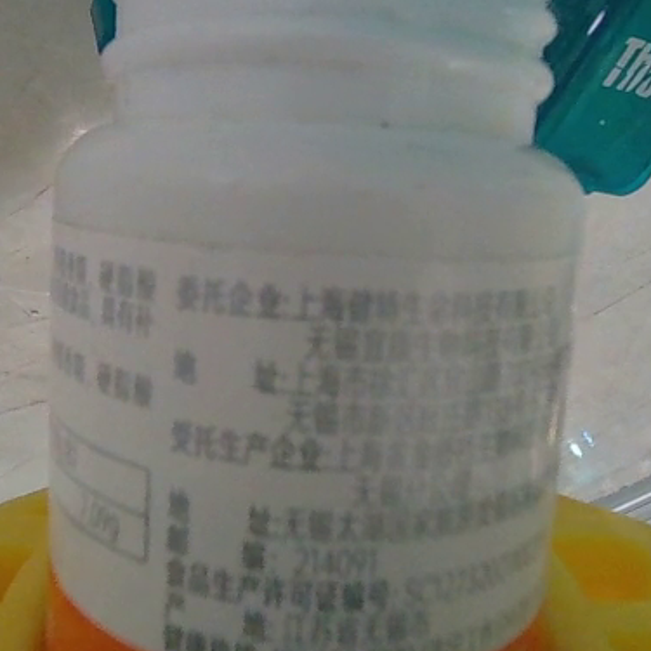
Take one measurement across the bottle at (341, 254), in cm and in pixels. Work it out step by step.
Physical size ≈ 4.5 cm
Endpoints: (55, 250), (576, 258)
Size in the image = √((576 − 55)² + (258 − 250)²) = 521 px
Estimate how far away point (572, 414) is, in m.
0.224
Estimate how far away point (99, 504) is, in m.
0.056
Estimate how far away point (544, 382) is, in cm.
5.7
